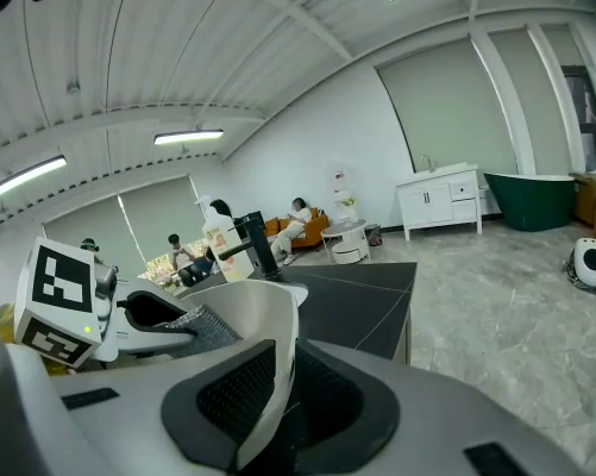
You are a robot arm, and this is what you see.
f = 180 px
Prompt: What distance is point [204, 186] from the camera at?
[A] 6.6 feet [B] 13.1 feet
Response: [B]

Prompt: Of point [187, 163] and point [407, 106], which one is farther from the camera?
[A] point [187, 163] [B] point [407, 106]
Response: [A]

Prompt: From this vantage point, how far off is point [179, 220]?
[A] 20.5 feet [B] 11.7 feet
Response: [B]

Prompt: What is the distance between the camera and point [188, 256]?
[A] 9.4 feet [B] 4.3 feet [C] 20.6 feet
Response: [A]

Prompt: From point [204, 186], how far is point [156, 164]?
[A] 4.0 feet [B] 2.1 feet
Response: [A]

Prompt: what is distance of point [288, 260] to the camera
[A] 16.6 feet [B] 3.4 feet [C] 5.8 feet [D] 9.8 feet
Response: [D]

